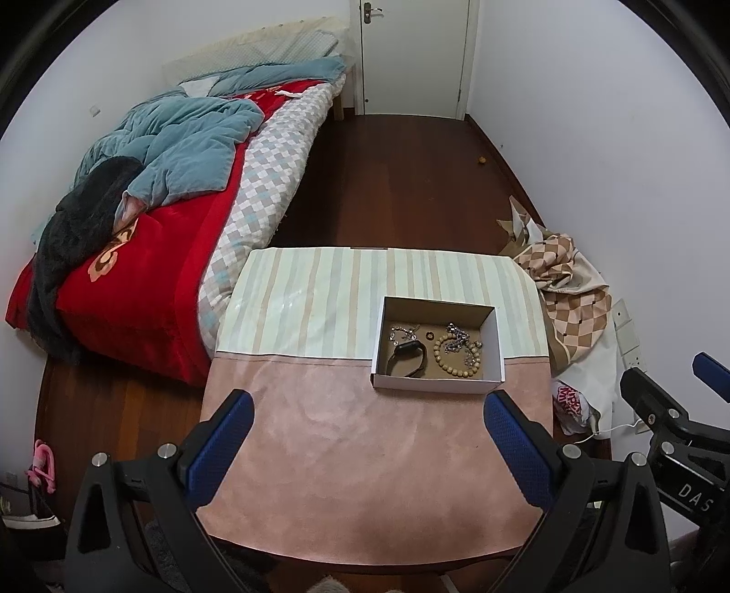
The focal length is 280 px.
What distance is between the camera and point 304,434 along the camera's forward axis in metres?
0.374

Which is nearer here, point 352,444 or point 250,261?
point 352,444

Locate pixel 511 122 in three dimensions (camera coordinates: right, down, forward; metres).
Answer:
(0.863, -1.118, 1.226)

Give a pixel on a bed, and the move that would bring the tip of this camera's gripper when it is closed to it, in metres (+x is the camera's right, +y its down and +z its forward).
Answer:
[150,256], offset (-0.483, -0.155, 0.351)

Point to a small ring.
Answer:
[428,335]

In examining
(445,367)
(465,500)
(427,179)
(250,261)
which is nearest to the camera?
(465,500)

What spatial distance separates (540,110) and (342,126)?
1.461 m

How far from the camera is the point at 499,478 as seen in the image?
32.9 centimetres

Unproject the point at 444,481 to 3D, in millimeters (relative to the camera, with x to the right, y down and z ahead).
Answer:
(111, 244, 334)

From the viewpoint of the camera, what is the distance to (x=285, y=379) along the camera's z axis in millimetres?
417

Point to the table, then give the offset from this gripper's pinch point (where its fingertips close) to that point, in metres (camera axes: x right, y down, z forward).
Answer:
[356,479], offset (-0.015, 0.203, 0.210)

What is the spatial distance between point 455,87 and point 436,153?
83.0 centimetres

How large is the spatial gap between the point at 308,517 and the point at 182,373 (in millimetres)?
474

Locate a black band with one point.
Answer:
(407, 359)

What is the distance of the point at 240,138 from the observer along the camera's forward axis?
0.693 metres

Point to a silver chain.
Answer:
(457,339)

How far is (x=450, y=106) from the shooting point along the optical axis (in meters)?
1.823

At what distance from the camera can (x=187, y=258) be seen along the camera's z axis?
0.476 metres

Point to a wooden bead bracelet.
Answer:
(444,361)

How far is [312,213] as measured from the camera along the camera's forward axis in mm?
1277

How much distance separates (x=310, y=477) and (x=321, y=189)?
4.466 feet

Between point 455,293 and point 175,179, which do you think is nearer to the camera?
point 455,293

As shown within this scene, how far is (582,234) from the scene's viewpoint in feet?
2.745
